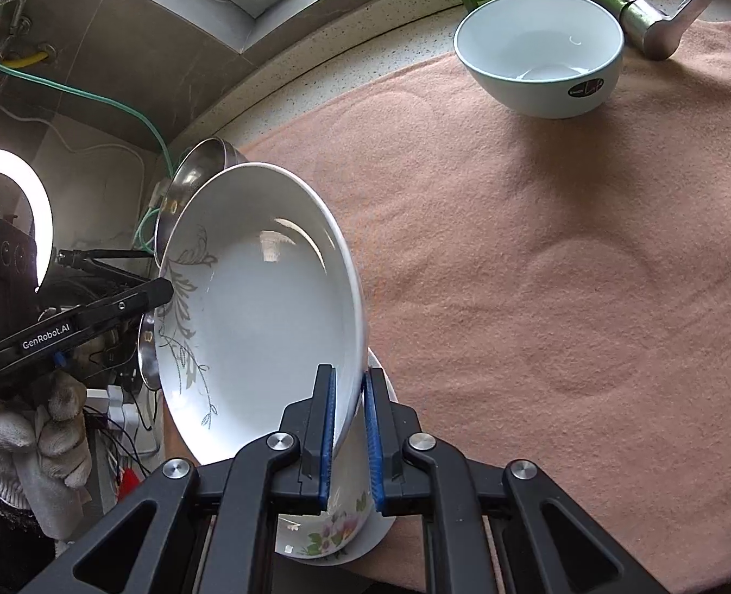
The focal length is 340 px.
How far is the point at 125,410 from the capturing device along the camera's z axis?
1.653ft

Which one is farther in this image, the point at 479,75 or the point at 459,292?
the point at 459,292

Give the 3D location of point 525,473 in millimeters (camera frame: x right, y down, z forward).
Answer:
(40, 43, 67)

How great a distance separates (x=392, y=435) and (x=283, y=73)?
50.5 cm

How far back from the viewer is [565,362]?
0.158 meters

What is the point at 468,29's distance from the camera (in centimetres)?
16.4

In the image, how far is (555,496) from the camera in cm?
5.8

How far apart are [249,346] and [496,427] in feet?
0.499

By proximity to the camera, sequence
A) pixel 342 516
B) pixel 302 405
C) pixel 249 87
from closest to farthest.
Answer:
pixel 302 405
pixel 342 516
pixel 249 87

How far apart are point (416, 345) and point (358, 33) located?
1.290 feet

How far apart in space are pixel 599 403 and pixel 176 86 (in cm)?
65.5

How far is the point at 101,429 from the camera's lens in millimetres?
471

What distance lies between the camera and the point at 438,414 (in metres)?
0.194

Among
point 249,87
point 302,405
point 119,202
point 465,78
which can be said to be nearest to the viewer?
point 302,405

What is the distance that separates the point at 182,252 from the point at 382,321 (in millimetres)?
147

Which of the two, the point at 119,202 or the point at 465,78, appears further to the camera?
the point at 119,202

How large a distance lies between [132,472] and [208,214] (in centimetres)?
65.3

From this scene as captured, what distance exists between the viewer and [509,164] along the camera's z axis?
0.192 metres

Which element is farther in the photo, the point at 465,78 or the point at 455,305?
the point at 465,78

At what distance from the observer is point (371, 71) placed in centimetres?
33.2

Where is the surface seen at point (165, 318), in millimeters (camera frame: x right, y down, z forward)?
(-143, 16, 209)

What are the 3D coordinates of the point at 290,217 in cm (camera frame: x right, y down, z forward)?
(-3.9, -4.1, 16.8)

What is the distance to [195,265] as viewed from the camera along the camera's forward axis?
209 millimetres
